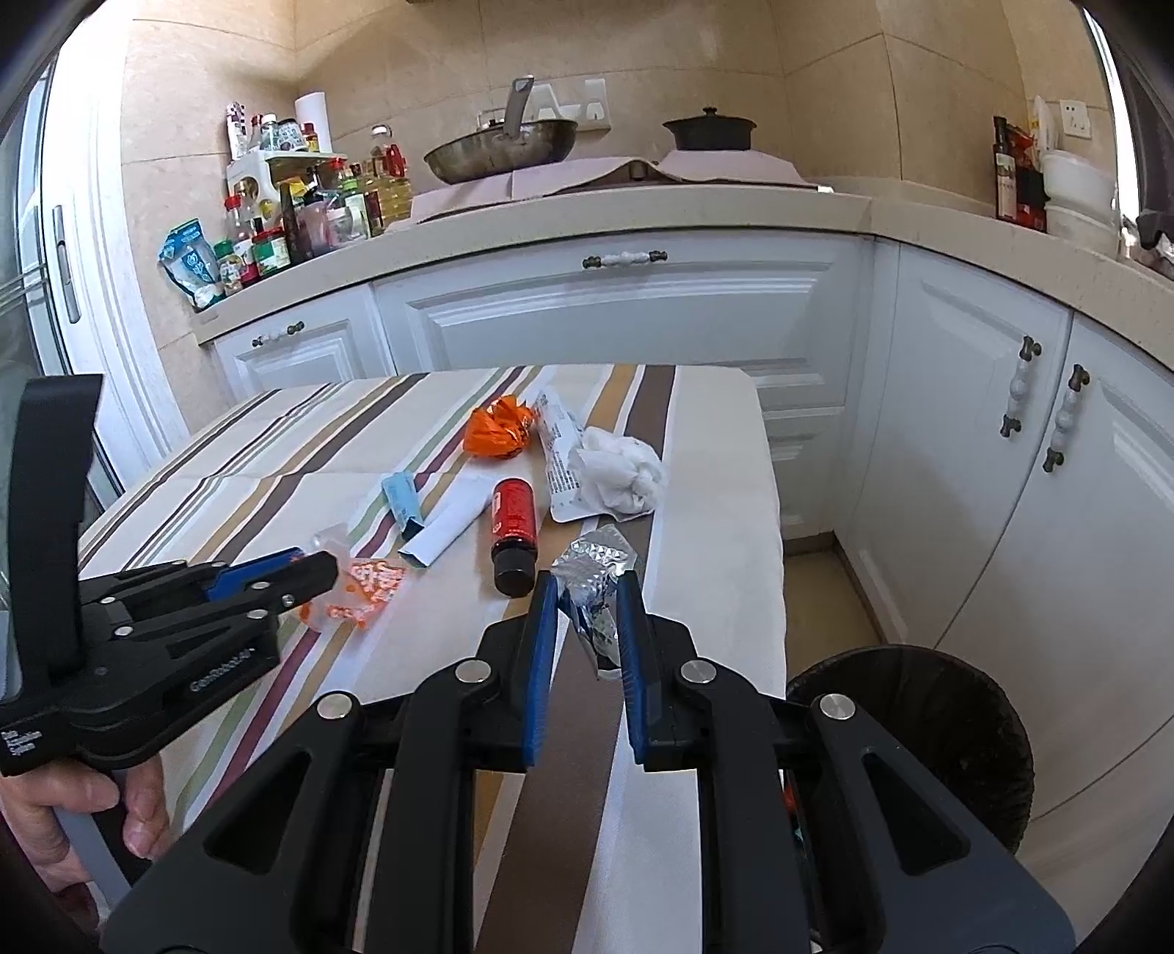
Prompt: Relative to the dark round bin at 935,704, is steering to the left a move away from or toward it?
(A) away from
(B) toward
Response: A

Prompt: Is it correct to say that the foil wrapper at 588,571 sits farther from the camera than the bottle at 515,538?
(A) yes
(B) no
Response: B

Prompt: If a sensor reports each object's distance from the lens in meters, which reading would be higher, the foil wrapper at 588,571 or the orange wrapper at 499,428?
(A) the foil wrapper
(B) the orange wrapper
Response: B

